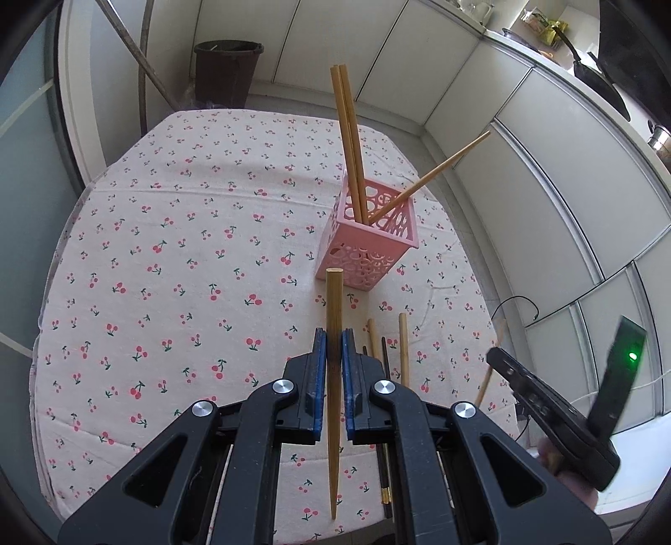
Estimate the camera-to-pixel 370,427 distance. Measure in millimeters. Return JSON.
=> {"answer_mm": 63}
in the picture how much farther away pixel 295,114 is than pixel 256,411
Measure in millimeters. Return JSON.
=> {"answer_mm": 886}
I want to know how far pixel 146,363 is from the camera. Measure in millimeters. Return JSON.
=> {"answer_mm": 180}
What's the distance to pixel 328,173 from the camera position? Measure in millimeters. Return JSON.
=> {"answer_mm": 374}
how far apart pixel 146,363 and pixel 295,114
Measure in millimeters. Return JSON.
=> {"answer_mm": 1086}
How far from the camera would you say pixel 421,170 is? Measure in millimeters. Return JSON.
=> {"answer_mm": 1046}
